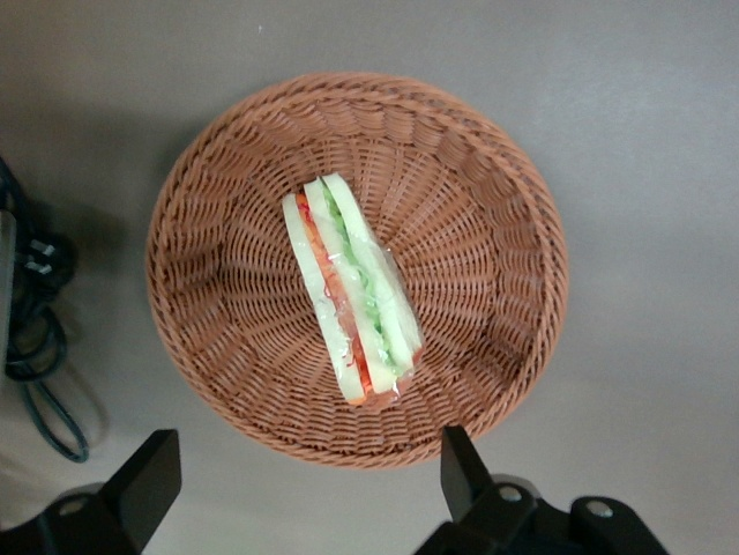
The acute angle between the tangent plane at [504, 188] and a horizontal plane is 63°.
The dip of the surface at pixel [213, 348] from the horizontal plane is 59°.
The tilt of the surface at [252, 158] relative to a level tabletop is 59°.
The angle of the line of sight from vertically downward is 20°.
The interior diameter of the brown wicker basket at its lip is 27.3 centimetres.
